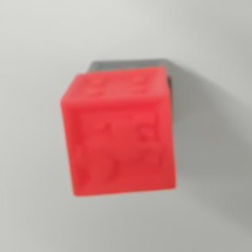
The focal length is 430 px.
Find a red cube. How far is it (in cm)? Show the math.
Location: (119, 133)
Edges: (64, 135), (171, 127)
Size in pixels = √((171 − 64)² + (135 − 127)²) = 107 px
Real size ≈ 5.3 cm
Depth = focal length × real size ÷ size in pixels = 430 × 5.3 ÷ 107 = 21.3 cm
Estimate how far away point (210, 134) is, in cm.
32.6
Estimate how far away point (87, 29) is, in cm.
30.5
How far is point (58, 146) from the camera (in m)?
0.330
